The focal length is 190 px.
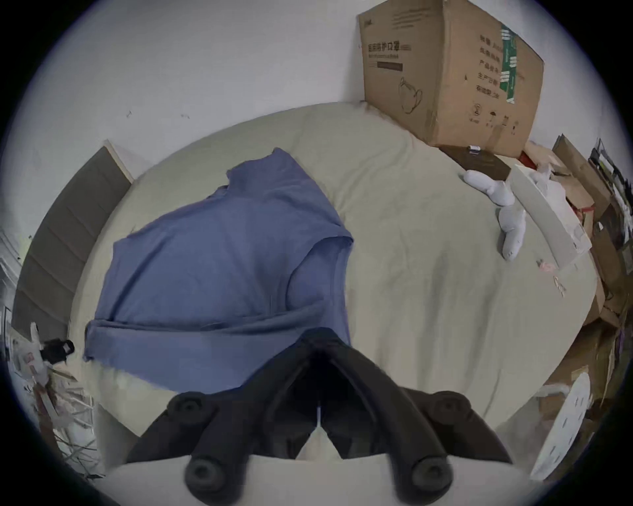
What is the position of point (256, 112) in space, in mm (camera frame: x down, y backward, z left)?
(-719, -746, 304)

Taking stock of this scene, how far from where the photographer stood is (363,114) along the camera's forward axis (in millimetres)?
578

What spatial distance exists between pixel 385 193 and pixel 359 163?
0.115 meters

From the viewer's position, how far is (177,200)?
439mm

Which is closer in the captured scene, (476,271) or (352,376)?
(352,376)

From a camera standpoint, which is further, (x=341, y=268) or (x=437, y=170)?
(x=437, y=170)

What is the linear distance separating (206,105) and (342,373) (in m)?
1.141

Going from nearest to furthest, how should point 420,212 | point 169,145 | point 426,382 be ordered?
point 426,382 < point 420,212 < point 169,145

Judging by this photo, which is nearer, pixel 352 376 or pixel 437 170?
pixel 352 376

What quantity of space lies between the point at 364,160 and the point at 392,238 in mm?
217

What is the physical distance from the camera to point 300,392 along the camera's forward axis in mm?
69

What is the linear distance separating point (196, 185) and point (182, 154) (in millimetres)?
558

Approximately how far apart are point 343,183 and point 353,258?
164 mm

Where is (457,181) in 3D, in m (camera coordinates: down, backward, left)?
(-0.152, -0.302, -0.296)

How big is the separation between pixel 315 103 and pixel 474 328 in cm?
105.7

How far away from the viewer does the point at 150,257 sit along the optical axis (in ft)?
0.867

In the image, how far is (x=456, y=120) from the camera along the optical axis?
346 millimetres

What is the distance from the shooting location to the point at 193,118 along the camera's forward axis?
67.5 cm

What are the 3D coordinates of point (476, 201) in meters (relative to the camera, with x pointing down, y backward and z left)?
(-0.101, -0.266, -0.310)

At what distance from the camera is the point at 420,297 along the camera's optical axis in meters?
0.201

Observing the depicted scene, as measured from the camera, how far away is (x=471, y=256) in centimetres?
21.3

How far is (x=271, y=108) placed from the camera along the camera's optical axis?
74.4 centimetres

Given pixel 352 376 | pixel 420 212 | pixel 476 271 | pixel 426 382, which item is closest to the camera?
pixel 352 376
